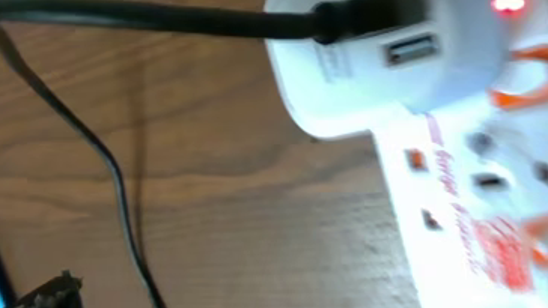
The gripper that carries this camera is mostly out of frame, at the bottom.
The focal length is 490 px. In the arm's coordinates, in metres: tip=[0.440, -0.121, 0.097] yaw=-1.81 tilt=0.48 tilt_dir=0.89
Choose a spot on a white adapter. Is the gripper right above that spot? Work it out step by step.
White adapter: pixel (392, 51)
Spot straight below the gripper: (417, 173)
Error right in the picture ≈ 0.000 m
Error up in the picture ≈ 0.044 m
Picture right, in the arm's axes = (cos(yaw), sin(yaw)) = (cos(-1.81), sin(-1.81)) = (-0.237, -0.972)
Picture up, in the arm's axes = (-sin(yaw), cos(yaw)) = (0.972, -0.237)
Move = error right × picture right + error up × picture up = 0.000 × (-0.237, -0.972) + 0.044 × (0.972, -0.237) = (0.043, -0.010) m
New position = tip + move = (0.440, -0.121) + (0.043, -0.010) = (0.483, -0.131) m
Length of the move = √(0.043² + (-0.010)²) = 0.044 m
Lined up (within 0.02 m)? 0.044 ≥ 0.02, so no
